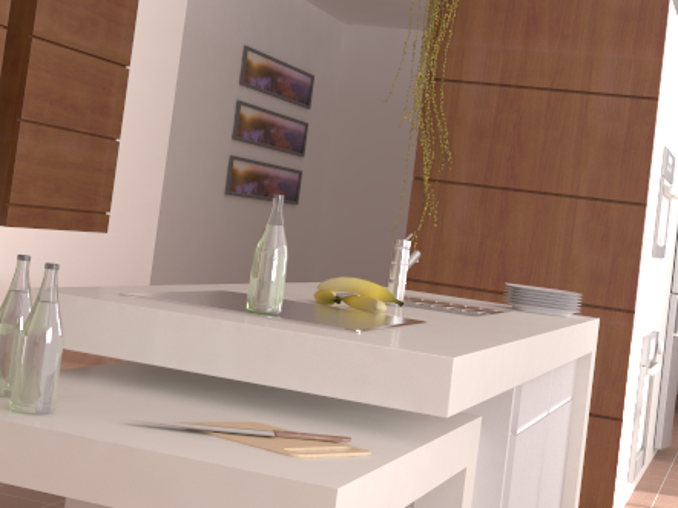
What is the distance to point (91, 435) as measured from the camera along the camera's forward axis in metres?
1.99

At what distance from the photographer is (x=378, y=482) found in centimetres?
207

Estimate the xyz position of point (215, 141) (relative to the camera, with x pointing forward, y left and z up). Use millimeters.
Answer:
(8266, 755, 683)

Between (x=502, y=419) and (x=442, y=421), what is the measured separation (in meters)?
0.66

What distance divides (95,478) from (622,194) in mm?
3569

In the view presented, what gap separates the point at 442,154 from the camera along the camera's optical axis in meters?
5.40

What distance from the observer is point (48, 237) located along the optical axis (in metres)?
7.82

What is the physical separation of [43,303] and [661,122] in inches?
150

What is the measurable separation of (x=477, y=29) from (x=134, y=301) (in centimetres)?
311

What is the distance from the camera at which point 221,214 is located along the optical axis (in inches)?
335

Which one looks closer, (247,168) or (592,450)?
(592,450)

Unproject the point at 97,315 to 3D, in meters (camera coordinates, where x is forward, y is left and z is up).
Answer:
(2.49, 0.44, -0.11)

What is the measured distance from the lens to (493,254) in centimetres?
534

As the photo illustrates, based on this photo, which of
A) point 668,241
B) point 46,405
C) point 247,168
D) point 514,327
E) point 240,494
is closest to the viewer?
point 240,494

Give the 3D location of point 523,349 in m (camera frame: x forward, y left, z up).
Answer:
(2.99, -0.39, -0.20)

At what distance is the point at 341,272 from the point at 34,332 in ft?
27.5

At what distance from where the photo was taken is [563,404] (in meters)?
4.07

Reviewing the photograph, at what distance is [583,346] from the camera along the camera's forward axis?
4033mm

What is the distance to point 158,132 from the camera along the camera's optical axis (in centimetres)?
763

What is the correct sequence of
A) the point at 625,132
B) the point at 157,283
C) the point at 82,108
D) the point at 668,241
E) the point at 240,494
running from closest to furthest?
the point at 240,494
the point at 625,132
the point at 82,108
the point at 668,241
the point at 157,283

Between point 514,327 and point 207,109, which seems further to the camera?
point 207,109

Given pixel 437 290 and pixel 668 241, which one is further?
pixel 668 241

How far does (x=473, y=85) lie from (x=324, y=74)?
483 centimetres
